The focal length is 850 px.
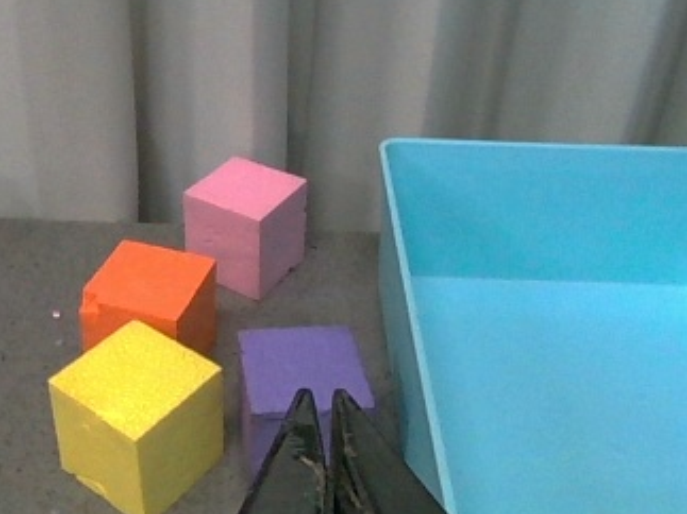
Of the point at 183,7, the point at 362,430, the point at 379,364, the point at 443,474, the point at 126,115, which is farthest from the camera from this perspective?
the point at 126,115

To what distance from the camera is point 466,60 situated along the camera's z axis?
608 mm

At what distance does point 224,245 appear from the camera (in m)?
0.548

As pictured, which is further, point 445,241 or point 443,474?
point 445,241

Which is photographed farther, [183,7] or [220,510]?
[183,7]

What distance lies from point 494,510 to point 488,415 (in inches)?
2.57

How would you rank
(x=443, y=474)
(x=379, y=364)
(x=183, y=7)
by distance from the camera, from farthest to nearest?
(x=183, y=7)
(x=379, y=364)
(x=443, y=474)

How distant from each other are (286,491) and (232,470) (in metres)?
0.364

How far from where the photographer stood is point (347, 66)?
60.9 centimetres

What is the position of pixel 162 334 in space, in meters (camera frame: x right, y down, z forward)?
(-0.095, 0.041, 0.437)

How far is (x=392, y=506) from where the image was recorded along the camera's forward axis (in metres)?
0.081

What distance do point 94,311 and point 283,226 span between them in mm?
156

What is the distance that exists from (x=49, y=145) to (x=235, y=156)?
0.133m

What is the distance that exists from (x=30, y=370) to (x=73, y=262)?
0.113 m

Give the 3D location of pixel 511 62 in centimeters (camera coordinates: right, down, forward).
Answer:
(12.1, -14.3, 63.4)

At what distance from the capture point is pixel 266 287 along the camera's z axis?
0.562 meters

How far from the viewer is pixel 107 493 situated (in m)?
0.403

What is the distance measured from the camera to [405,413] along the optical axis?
0.428m

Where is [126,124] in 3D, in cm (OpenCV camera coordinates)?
(-15.8, -9.7, 59.9)

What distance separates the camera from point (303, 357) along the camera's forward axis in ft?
1.362

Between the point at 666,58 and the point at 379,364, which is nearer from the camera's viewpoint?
the point at 379,364

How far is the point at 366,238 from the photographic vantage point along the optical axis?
62.9 centimetres

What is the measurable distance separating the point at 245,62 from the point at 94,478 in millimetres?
290
